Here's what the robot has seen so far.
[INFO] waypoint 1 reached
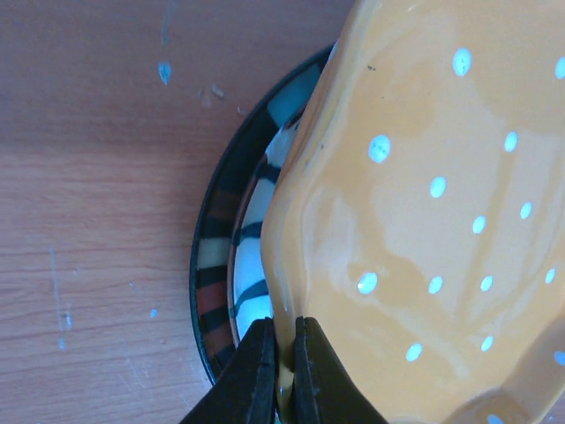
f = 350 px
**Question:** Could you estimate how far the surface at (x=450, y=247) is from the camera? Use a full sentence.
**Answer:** The range from the camera to the surface at (x=450, y=247) is 14.0 cm.

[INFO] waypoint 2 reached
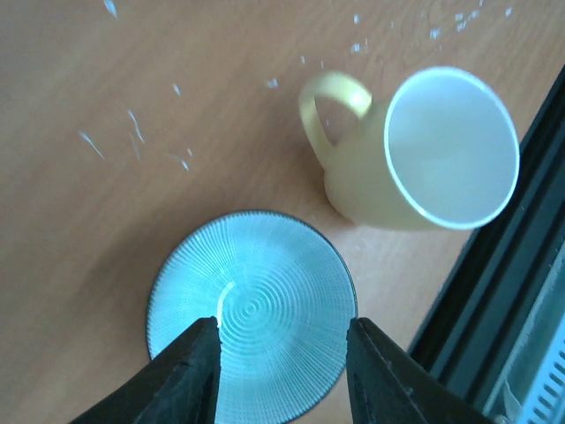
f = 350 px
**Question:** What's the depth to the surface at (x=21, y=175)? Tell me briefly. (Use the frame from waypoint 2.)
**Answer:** The surface at (x=21, y=175) sits 21.0 cm from the camera.

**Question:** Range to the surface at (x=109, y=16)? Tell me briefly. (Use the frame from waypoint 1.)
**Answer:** The camera depth at the surface at (x=109, y=16) is 13.6 cm.

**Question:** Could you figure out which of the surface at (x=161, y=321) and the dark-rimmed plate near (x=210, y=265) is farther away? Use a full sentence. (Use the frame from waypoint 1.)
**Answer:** Between the surface at (x=161, y=321) and the dark-rimmed plate near (x=210, y=265), the greater distance from the camera belongs to the surface at (x=161, y=321).

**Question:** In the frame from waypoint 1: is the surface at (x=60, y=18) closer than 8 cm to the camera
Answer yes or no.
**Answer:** no

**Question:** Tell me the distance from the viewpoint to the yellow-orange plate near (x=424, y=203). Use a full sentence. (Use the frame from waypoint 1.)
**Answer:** The z-distance from the camera to the yellow-orange plate near (x=424, y=203) is 12.7 cm.

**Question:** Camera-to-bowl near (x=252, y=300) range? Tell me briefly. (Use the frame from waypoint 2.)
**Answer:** The bowl near (x=252, y=300) sits 22.5 cm from the camera.

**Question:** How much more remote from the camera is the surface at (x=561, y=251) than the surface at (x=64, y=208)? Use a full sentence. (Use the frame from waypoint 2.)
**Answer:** The distance from the camera to the surface at (x=561, y=251) exceeds that to the surface at (x=64, y=208) by 9.3 cm.

